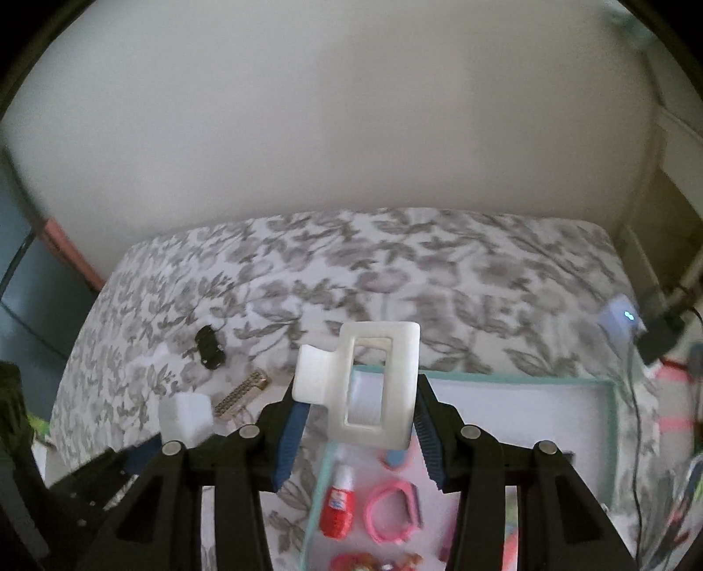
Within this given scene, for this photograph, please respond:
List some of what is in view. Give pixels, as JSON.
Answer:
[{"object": "pink band", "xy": [390, 509]}]

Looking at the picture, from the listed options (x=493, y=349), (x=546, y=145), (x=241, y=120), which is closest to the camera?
(x=493, y=349)

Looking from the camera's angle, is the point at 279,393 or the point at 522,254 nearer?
the point at 279,393

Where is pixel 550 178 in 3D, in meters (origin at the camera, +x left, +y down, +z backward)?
(-0.334, -0.225, -0.336)

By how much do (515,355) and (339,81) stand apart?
1.454 ft

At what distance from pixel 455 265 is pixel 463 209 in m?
0.13

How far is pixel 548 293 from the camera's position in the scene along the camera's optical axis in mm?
285

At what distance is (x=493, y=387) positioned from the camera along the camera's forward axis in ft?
0.79

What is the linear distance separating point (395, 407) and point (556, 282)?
329 mm

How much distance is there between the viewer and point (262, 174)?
0.46 metres

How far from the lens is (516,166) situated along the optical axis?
345mm

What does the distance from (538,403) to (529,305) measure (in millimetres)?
122

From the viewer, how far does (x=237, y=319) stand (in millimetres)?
367

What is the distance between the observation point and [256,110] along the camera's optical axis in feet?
1.15

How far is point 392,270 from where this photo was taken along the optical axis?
356 millimetres

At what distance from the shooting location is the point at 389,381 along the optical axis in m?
0.10

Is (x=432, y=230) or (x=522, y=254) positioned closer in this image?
(x=522, y=254)

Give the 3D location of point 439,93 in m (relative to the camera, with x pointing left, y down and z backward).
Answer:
(-0.121, -0.316, -0.287)
